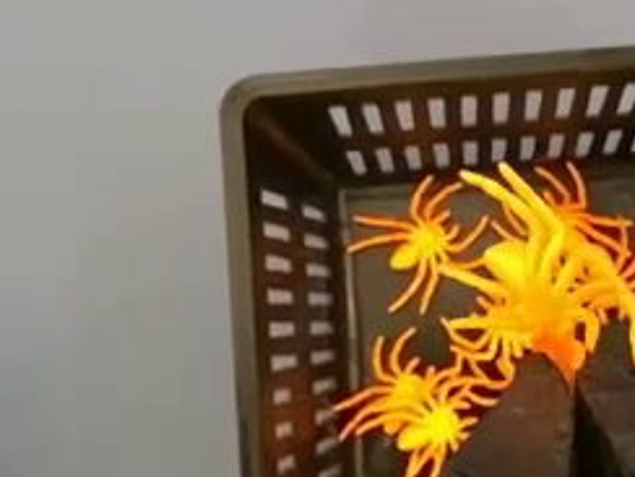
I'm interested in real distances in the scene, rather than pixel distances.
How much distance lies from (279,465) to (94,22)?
13.3 cm

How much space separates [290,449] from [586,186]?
0.10 m

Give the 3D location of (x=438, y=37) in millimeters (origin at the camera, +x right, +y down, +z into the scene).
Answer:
(32, -52, 219)

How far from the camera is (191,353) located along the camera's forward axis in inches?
8.73

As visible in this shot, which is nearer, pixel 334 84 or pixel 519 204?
pixel 334 84

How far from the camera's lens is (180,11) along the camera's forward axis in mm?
232

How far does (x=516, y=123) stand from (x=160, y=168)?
0.10 meters

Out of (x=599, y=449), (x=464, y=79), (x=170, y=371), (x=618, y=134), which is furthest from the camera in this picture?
(x=170, y=371)

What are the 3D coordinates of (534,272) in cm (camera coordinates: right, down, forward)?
(5.1, 0.8, 19.3)

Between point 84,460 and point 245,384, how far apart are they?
0.08 m

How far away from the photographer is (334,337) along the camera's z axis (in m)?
0.21

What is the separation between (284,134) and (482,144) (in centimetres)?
4.5

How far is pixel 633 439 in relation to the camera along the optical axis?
2.92 inches

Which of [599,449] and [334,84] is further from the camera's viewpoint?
[334,84]

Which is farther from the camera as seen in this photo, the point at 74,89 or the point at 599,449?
the point at 74,89

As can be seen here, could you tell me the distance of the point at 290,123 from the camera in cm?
17.8

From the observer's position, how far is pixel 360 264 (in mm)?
210

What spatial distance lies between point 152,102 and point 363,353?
0.283 ft

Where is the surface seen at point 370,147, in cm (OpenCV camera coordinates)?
(1.3, -2.0, 19.0)

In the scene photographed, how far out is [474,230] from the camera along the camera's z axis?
20.4 cm

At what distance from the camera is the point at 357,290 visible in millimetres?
209

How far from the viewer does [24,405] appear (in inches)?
8.96

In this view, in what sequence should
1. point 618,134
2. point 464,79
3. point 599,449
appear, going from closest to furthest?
point 599,449 → point 464,79 → point 618,134
